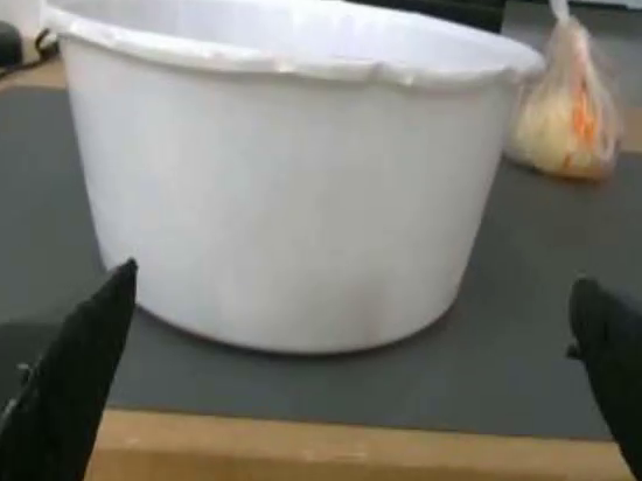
the point at 605,241 depth estimate: 38.6cm.
the point at 612,176 z distance from camera: 51.4cm.
the point at 435,200 distance from viewpoint: 23.1cm.
the point at 630,2 z distance from camera: 284.7cm.
farther of the point at 221,383 and the point at 597,67: The point at 597,67.
